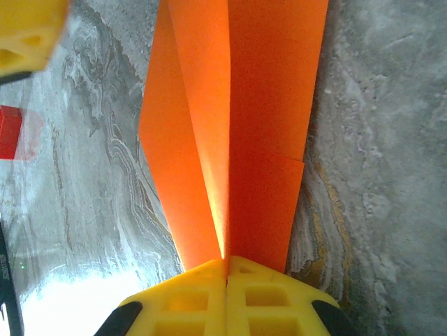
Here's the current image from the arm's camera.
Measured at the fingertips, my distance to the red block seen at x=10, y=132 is 15 in.
